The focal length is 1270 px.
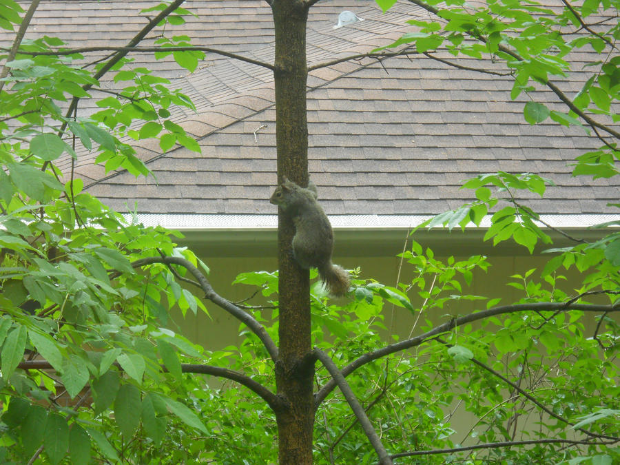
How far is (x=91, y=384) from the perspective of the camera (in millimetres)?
2799

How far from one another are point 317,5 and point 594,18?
3.48 metres

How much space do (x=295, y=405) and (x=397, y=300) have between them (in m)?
0.79

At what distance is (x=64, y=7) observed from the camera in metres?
15.1

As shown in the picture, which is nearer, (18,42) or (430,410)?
(18,42)

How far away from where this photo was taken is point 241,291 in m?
9.23

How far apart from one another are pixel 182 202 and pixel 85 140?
5.27 m

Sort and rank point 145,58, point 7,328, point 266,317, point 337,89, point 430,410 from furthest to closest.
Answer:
1. point 145,58
2. point 337,89
3. point 266,317
4. point 430,410
5. point 7,328

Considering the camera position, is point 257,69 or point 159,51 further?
point 257,69

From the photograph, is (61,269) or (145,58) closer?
(61,269)

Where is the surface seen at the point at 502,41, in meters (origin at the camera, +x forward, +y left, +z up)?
(4.20, -0.64, 0.63)

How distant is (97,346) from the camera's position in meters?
2.92

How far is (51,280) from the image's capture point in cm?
315

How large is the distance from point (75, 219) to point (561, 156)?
20.3ft

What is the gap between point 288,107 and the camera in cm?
411

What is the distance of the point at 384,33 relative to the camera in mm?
11984

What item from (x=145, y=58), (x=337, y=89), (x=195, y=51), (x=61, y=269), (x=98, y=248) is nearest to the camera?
(x=61, y=269)

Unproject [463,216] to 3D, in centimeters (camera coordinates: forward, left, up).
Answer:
(456, -55, 6)

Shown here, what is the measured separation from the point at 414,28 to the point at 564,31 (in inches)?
85.2

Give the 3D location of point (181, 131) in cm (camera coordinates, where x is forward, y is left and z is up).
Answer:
(473, 48, 38)

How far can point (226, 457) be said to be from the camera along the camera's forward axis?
528cm

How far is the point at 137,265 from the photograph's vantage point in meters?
4.28

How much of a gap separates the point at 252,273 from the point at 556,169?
5.36 meters
